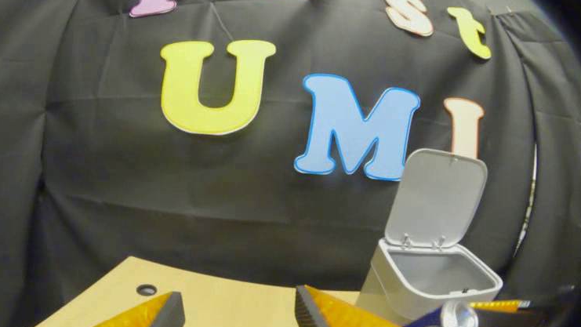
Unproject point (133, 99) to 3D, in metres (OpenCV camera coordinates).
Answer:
(-0.476, -0.240, 0.650)

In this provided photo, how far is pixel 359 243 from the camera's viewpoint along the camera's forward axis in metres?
0.76

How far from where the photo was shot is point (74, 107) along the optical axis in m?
0.61

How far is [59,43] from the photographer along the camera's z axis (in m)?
0.57

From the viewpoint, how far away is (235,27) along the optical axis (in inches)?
26.68

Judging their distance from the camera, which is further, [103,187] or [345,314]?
[103,187]

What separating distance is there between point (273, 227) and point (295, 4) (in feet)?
2.70

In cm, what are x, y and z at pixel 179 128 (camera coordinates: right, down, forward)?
(-32.0, -12.0, 67.4)

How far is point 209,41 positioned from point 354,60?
45.1 cm

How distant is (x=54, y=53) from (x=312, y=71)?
99.8 cm

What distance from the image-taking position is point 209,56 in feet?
2.22

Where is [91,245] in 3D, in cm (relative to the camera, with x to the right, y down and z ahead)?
(-71.8, 33.8, 65.8)

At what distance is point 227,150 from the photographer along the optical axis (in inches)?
27.18

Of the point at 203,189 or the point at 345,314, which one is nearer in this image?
the point at 345,314

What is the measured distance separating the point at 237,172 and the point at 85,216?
0.60 m

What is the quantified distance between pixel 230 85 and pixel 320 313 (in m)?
0.71

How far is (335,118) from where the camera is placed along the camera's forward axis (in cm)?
71.0

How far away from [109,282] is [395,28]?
1.27 meters

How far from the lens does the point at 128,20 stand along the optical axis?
0.62m

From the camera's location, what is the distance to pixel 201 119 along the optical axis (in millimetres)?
681
